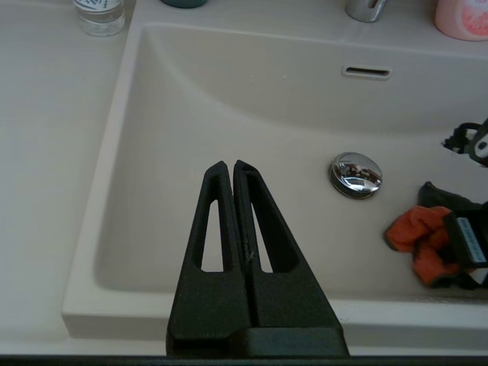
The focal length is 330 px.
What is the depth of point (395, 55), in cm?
41.5
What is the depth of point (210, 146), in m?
0.431
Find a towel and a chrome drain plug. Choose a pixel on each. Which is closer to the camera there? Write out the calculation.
Towel: pixel (417, 234), depth ~ 37.4 cm
Chrome drain plug: pixel (356, 175), depth ~ 43.2 cm
Comparison: 37.4 < 43.2
Answer: towel
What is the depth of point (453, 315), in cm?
20.9
